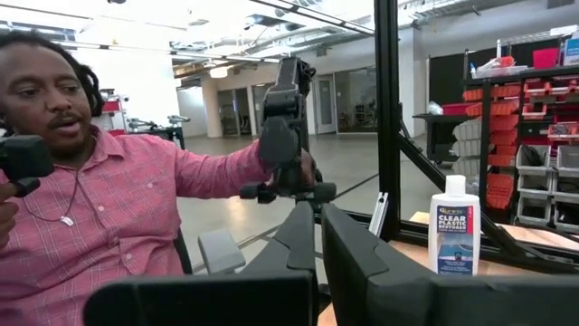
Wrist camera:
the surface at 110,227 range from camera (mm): 510
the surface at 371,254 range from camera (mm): 66
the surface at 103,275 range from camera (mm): 499
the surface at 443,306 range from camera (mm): 36
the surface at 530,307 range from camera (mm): 36
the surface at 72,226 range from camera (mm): 481
